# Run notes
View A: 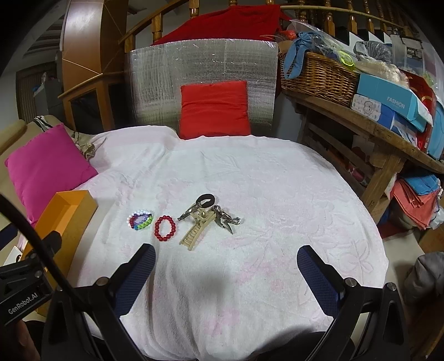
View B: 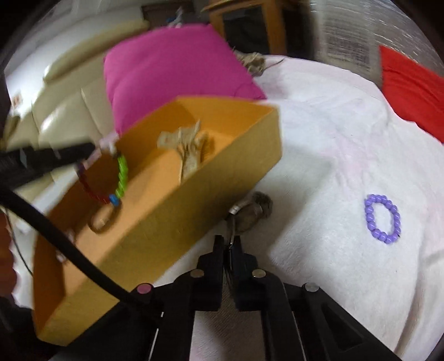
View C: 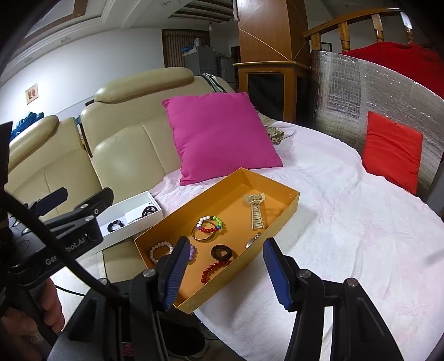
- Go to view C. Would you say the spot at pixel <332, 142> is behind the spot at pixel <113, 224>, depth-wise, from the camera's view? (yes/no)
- Yes
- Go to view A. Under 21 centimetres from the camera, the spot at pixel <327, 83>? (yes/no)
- No
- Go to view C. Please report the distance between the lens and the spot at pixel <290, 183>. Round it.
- Around 53 centimetres.
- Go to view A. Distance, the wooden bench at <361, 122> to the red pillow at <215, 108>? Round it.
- They're about 75 centimetres apart.
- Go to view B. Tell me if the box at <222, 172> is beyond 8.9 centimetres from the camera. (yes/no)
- Yes
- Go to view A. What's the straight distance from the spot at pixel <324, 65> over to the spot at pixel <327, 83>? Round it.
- Close to 9 centimetres.
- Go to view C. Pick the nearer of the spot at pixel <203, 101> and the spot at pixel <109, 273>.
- That's the spot at pixel <109, 273>.
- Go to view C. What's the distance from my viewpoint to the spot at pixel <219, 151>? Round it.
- Looks like 55 centimetres.
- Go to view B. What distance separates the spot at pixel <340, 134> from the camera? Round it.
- I'd say 20 centimetres.
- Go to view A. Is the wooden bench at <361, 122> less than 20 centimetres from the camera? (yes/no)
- No
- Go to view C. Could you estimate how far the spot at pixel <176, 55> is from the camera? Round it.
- 320 centimetres, roughly.
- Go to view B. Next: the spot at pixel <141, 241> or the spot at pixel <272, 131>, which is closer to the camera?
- The spot at pixel <141, 241> is closer to the camera.
